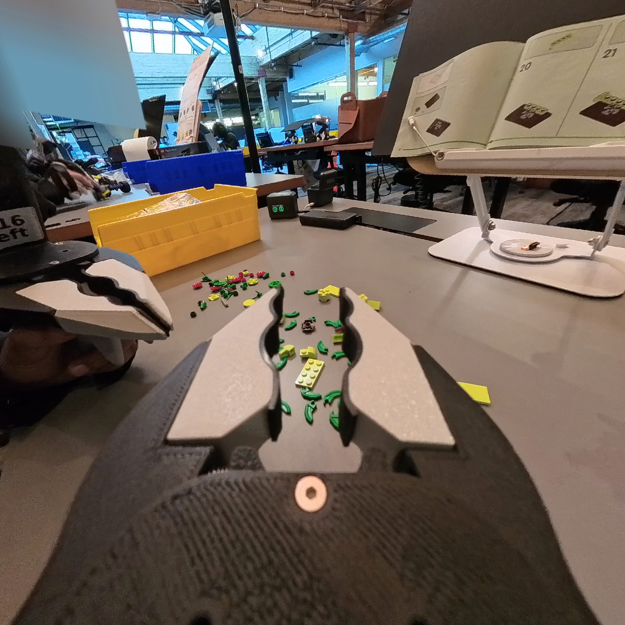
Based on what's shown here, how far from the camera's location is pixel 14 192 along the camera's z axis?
0.610 feet

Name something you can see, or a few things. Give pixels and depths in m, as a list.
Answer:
- white stand (527, 267): 0.352 m
- open instruction booklet (507, 94): 0.288 m
- yellow bin (175, 226): 0.460 m

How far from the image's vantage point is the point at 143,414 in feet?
0.225

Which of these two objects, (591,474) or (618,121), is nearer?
(591,474)

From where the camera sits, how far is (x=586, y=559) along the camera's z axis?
4.91 inches

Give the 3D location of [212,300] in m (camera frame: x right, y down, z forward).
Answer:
(-0.144, -0.018, 0.377)

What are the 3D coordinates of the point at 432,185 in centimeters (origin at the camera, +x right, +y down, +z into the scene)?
(87.8, -92.6, 191.4)

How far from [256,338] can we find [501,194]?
7.043 feet

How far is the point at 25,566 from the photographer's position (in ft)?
0.479

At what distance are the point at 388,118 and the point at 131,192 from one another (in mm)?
1154

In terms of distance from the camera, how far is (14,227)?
19.8 cm

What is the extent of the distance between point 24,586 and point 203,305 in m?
0.269

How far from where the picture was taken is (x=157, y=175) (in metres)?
0.740

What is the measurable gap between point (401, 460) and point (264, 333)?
2.30 inches

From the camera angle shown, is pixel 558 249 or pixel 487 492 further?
pixel 558 249

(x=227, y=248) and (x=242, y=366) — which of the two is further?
(x=227, y=248)

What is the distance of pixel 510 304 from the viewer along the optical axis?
0.295 metres

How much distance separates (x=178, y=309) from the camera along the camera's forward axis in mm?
370
